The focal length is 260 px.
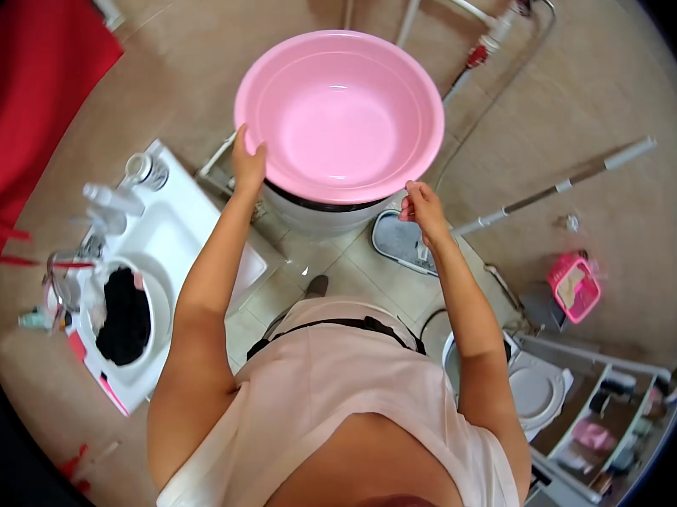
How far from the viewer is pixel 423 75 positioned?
1.588 ft

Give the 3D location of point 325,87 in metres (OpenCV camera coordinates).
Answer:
(-0.027, -0.408, 0.548)

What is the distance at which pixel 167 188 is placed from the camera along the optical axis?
1.938 feet

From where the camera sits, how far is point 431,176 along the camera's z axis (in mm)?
1249

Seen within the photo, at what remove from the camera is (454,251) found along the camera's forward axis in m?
0.409

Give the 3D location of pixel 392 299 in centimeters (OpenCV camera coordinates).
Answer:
(30.5, 26.5, 144.5)

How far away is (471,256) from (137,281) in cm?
173.1

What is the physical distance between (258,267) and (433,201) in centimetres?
41.9

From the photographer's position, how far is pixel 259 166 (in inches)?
17.38

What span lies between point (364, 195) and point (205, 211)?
0.408 meters

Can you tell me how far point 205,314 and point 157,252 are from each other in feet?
1.787

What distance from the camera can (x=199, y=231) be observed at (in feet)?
2.068

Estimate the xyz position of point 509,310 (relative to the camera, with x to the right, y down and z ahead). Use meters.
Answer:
(1.198, 0.411, 1.504)

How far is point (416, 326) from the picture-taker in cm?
146.1

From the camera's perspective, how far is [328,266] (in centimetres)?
140.2

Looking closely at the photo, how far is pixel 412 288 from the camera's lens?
4.633 ft
